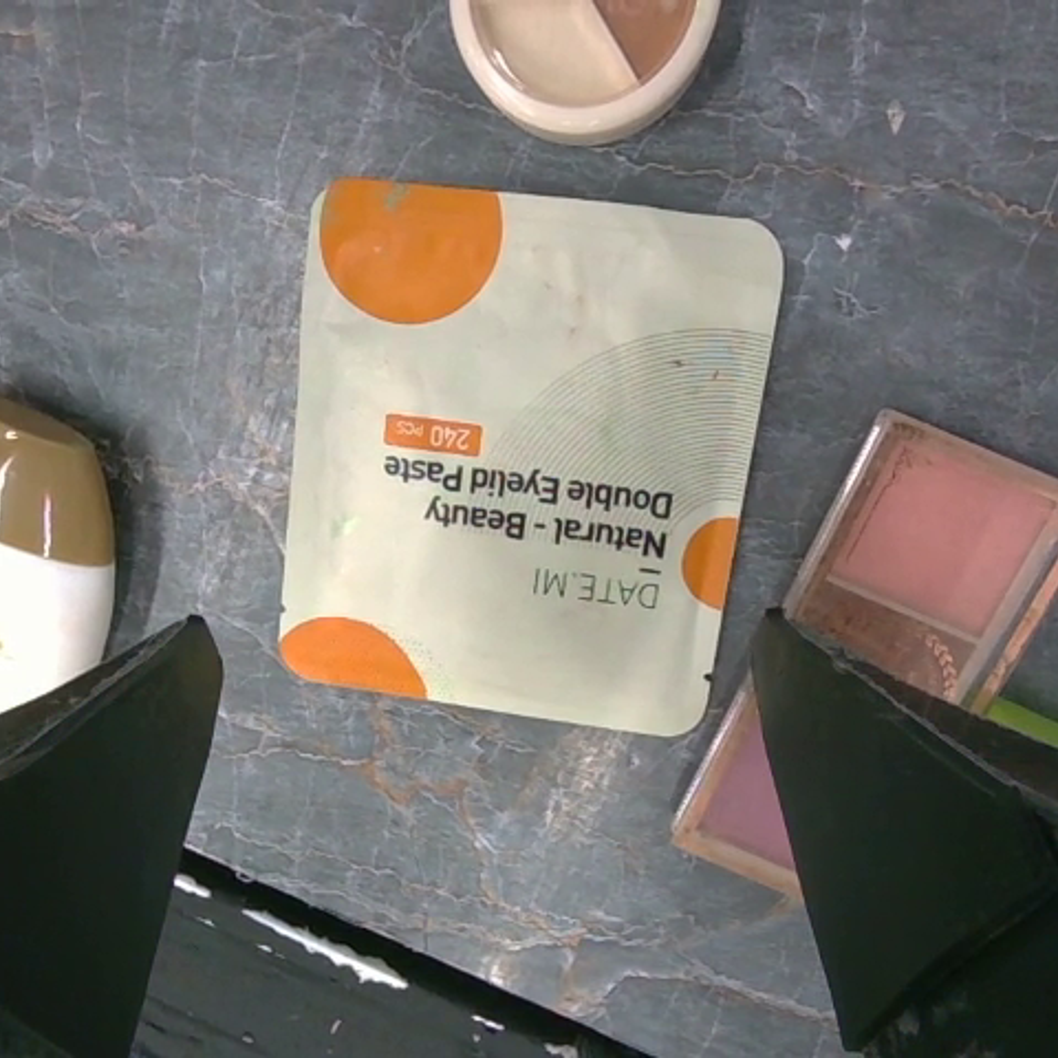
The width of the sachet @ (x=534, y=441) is 9.8 centimetres.
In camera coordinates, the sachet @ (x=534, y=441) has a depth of 20.4 centimetres.
